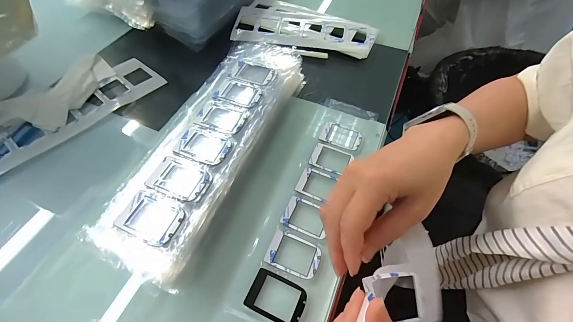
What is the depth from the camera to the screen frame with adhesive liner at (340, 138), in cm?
36.2
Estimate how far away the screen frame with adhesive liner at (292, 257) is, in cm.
27.5
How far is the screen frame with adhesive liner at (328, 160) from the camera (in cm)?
34.0
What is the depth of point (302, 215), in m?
0.295
